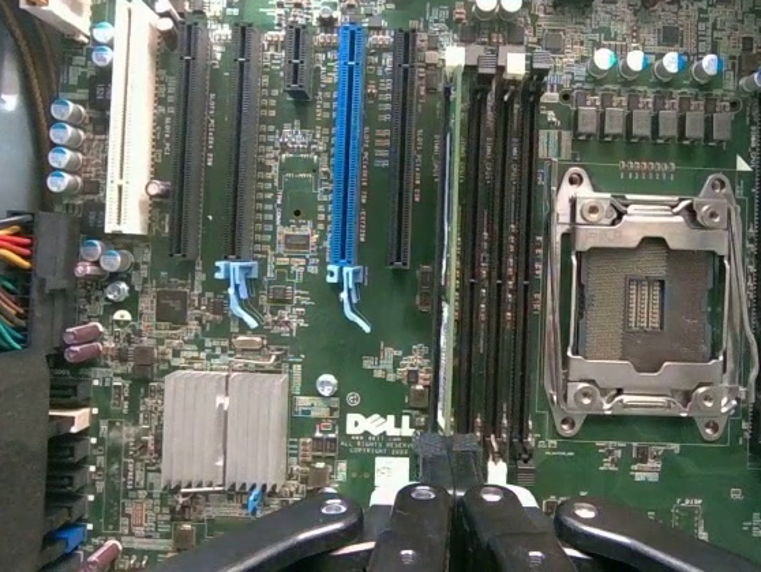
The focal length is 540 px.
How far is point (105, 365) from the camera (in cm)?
20.9
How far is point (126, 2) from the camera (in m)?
0.197
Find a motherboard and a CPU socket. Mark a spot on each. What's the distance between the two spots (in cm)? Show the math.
Motherboard: at (400, 186), depth ≈ 20.7 cm
CPU socket: at (640, 322), depth ≈ 20.9 cm
Difference across the image ≈ 10.7 cm
Depth difference = 20.9 - 20.7 = 0.2 cm
Distance = sqrt(difference across the image^2 + depth difference^2) = sqrt(10.7^2 + 0.2^2) = 10.7 cm
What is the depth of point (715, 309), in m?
0.210
